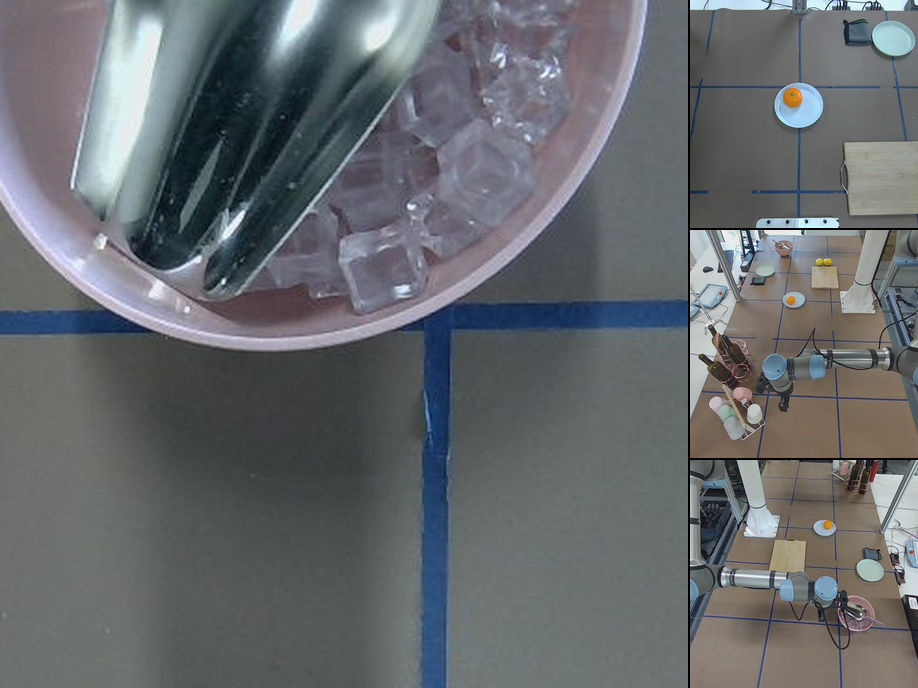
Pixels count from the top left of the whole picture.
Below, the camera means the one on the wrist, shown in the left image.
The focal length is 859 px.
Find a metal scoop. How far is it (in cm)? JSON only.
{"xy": [242, 97], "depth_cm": 26.8}
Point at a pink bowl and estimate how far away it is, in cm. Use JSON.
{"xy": [35, 211], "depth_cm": 26.9}
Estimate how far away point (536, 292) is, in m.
0.324
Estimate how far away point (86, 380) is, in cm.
36.0
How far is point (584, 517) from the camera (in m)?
0.321
